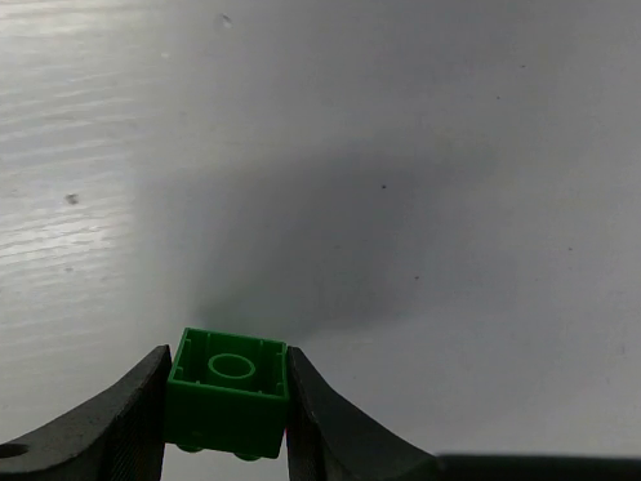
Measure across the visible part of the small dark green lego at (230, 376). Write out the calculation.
Actual size ≈ 3.1 cm
Endpoints: (220, 451), (237, 336)
Size in the image = √((237 - 220)² + (451 - 336)²) = 116 px
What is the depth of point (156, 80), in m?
0.13
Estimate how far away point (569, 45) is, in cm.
13.3
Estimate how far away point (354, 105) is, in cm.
13.6
